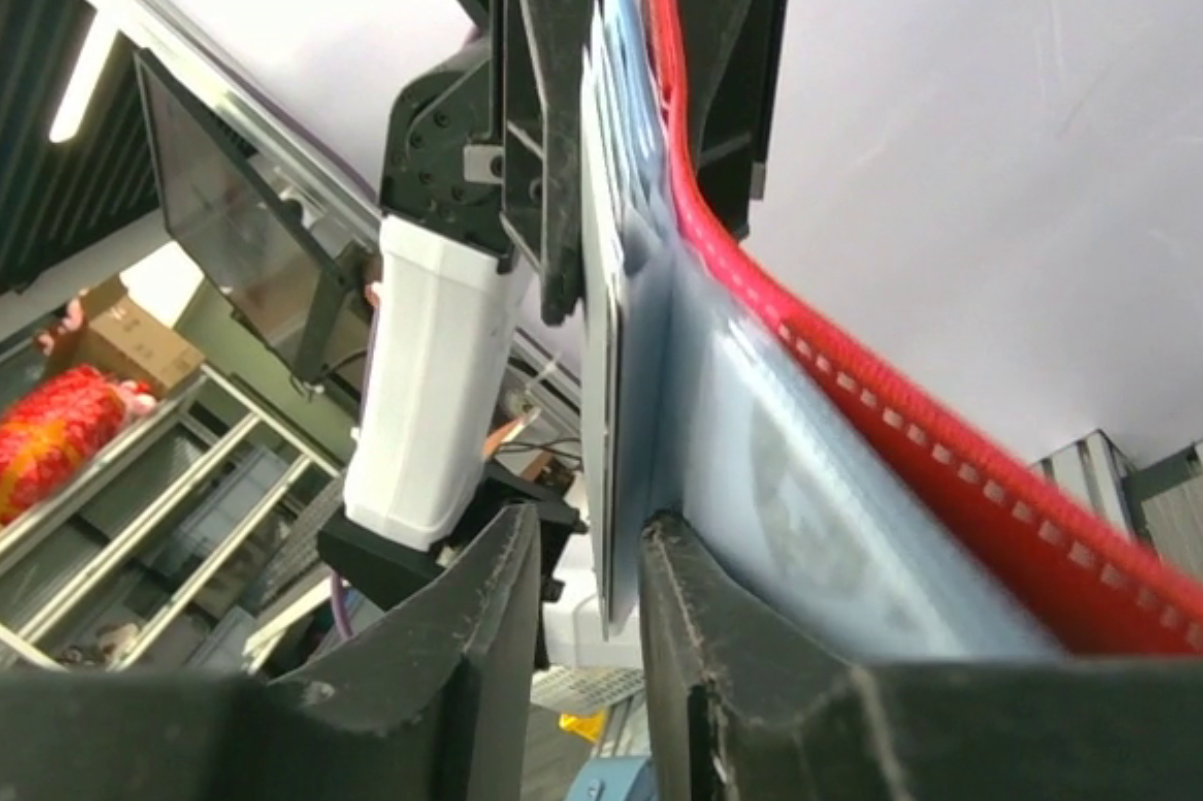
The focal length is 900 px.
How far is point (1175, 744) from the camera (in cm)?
3.2
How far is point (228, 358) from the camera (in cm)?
419.3
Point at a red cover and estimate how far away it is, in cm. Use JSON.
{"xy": [62, 424], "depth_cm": 351.0}
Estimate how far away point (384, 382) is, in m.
0.401
